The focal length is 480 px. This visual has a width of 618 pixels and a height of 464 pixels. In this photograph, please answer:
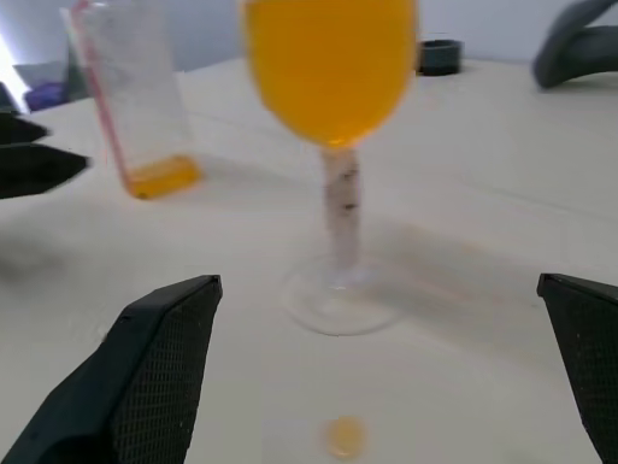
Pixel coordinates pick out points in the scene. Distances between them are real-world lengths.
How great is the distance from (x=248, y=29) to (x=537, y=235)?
7.79 inches

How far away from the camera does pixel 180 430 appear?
7.7 cm

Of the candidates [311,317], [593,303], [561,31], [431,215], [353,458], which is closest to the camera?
[593,303]

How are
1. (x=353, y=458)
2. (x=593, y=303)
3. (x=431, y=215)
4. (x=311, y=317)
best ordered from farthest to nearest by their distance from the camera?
(x=431, y=215)
(x=311, y=317)
(x=353, y=458)
(x=593, y=303)

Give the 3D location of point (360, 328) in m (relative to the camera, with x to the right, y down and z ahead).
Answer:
(0.025, 0.045, 0.222)

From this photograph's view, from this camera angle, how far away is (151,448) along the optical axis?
67 mm

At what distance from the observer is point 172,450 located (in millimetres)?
74

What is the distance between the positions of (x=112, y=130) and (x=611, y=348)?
1.132 feet

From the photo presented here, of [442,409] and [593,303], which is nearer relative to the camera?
[593,303]

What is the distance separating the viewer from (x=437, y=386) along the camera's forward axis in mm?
188

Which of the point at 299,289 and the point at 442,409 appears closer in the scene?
the point at 442,409

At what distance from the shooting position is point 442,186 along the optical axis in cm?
33.7

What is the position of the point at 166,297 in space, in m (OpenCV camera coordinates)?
(-0.024, 0.011, 0.083)

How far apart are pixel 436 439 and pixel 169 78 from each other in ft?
1.010

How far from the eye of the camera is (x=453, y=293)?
0.236m

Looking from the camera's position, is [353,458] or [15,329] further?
[15,329]

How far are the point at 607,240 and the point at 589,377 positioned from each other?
0.219 m

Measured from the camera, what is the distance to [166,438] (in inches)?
2.84

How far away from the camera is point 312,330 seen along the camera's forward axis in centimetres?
22.3

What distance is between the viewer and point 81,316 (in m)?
0.254

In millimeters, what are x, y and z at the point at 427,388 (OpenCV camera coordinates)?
(48, 63, 187)

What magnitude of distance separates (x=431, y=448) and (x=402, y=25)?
154 mm

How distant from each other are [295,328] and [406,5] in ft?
0.476
